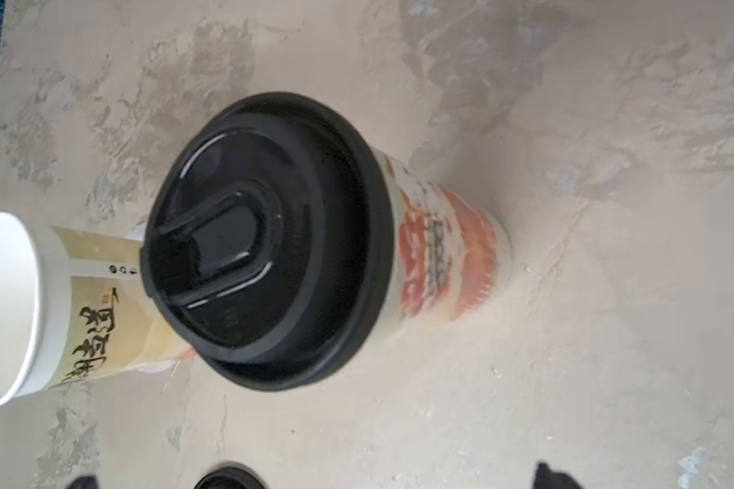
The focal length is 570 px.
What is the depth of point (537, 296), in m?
0.293
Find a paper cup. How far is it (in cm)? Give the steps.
Position in the image: (53, 312)
Endpoints: (38, 226), (78, 380)
Apparent span = sqrt((78 - 38)**2 + (380 - 226)**2) = 159 px
Physical span ~ 7.4 cm
Distance = focal length * physical span / apparent span = 570 * 7.4 / 159 = 26.5 cm
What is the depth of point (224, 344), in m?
0.167
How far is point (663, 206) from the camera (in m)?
0.266
